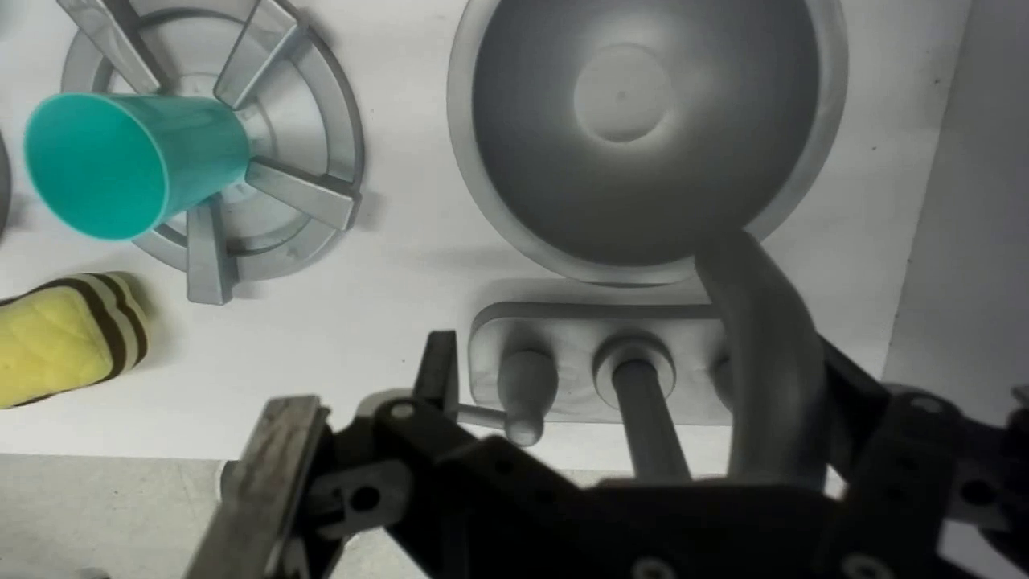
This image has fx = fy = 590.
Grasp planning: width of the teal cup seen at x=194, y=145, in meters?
0.050 m
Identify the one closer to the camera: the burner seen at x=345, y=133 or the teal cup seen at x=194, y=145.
the teal cup
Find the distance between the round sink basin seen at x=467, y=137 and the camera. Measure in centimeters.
25.1 cm
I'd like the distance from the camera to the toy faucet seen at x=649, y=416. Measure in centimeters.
23.1 cm
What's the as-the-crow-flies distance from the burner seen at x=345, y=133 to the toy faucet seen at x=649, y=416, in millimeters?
177 mm
